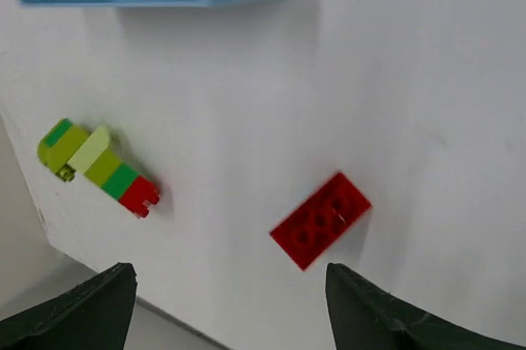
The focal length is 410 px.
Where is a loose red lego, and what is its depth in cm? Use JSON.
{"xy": [321, 221], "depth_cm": 25.2}
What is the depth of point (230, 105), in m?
0.289
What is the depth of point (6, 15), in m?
0.406
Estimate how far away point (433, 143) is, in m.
0.218
